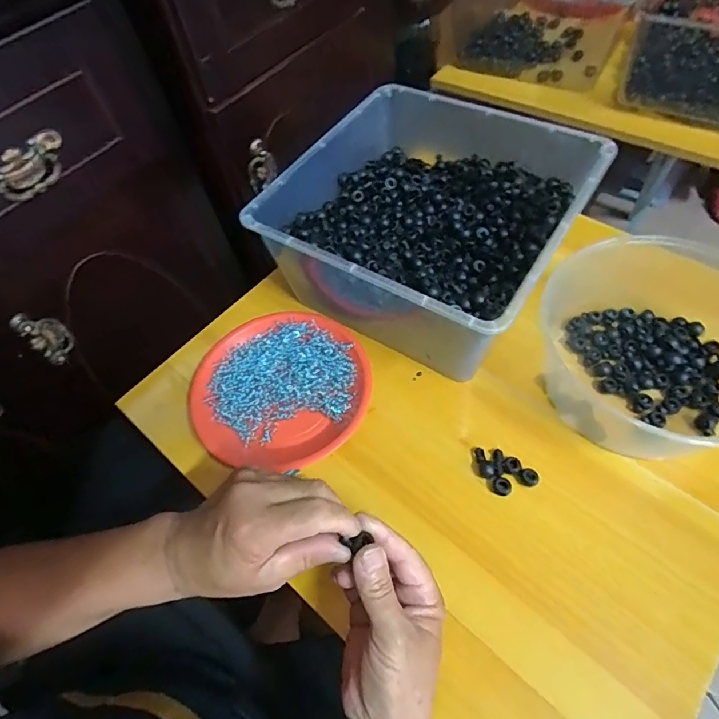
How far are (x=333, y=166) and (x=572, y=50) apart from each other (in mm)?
695

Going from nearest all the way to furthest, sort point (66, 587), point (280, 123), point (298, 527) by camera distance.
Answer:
1. point (298, 527)
2. point (66, 587)
3. point (280, 123)

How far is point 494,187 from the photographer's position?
575mm

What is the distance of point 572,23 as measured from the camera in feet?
3.097

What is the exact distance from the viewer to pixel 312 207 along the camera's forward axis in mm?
561

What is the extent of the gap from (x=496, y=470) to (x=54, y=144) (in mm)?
537

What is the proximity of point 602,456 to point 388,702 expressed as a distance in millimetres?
301

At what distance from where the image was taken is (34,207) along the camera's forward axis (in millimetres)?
459

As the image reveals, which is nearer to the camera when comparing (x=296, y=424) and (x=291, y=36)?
(x=296, y=424)

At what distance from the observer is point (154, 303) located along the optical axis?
755 mm

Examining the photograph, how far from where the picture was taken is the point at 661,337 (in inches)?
20.07

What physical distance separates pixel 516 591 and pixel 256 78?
25.22 inches

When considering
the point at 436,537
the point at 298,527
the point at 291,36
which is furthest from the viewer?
the point at 291,36

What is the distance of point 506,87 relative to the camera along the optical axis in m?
0.851

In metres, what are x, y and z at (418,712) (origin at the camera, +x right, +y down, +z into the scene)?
(0.037, 0.222, 0.287)

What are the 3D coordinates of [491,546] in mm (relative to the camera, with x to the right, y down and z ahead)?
(121, 171, 419)

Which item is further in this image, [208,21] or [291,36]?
[291,36]

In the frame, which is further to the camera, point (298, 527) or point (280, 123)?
point (280, 123)

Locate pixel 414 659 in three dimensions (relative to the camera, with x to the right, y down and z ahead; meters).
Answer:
(0.035, 0.188, 0.288)

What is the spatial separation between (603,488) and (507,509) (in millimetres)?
94

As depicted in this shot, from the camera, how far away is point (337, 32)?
678 mm

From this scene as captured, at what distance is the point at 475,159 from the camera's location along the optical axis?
0.595 meters
